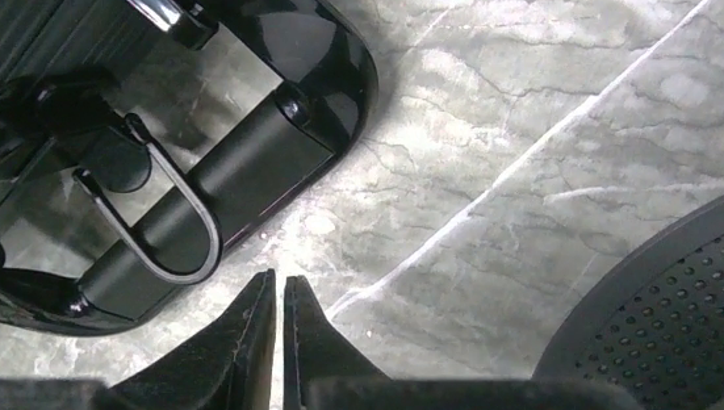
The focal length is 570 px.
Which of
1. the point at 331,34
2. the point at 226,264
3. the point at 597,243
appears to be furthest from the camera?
the point at 226,264

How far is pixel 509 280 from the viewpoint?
16.5 centimetres

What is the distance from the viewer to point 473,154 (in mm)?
157

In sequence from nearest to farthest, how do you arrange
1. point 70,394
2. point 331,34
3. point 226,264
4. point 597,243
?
point 70,394 → point 331,34 → point 597,243 → point 226,264

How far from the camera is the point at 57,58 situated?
0.117 metres

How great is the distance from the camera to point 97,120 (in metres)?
0.137

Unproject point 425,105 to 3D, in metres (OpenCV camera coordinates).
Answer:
(0.016, -0.026, 0.156)

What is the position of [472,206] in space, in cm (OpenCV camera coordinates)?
(3.0, 0.1, 16.1)

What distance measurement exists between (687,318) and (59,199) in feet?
0.633

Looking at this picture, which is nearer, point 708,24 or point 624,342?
point 708,24

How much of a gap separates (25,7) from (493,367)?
15.1cm

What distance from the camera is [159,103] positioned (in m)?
0.170

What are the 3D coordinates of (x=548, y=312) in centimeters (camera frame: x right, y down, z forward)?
(5.2, 3.0, 16.6)

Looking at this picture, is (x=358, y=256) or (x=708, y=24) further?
(x=358, y=256)

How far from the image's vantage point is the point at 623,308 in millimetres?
159

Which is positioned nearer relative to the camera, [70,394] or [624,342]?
[70,394]

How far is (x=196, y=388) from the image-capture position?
0.240 feet

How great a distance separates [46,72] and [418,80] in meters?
0.091

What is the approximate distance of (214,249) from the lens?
150mm

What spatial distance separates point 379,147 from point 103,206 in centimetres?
7.9

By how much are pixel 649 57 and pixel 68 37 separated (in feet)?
0.435

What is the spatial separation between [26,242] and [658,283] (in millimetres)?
202

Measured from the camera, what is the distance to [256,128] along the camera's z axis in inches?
5.67
